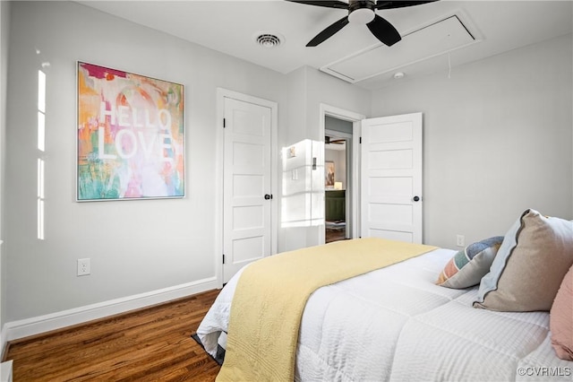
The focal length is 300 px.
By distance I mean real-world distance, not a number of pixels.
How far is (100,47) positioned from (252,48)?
136cm

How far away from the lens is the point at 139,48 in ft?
8.68

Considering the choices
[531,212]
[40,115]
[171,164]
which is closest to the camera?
[531,212]

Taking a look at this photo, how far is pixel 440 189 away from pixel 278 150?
202cm

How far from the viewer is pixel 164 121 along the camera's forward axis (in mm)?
2744

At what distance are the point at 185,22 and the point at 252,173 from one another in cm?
156

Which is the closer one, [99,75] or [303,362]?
[303,362]

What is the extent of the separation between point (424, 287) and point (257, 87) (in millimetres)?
2838

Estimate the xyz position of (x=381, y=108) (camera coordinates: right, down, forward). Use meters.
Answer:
(1.35, -1.17, 4.29)

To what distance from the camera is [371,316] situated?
1089mm

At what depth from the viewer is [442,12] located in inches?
95.7

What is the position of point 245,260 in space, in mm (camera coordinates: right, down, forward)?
(-452, 769, 3357)

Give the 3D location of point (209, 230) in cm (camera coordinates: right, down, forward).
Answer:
(-79, 40, 308)

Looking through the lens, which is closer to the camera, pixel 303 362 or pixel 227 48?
pixel 303 362

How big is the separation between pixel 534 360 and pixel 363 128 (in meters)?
3.63

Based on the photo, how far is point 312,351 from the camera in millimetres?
1201

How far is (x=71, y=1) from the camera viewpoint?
7.57ft

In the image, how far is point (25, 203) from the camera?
6.93ft

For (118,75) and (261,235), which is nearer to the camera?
(118,75)

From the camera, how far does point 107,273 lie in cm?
247

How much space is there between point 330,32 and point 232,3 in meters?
0.80

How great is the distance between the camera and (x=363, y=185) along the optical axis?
4199 millimetres

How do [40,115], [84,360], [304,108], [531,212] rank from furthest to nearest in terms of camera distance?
[304,108] > [40,115] > [84,360] > [531,212]
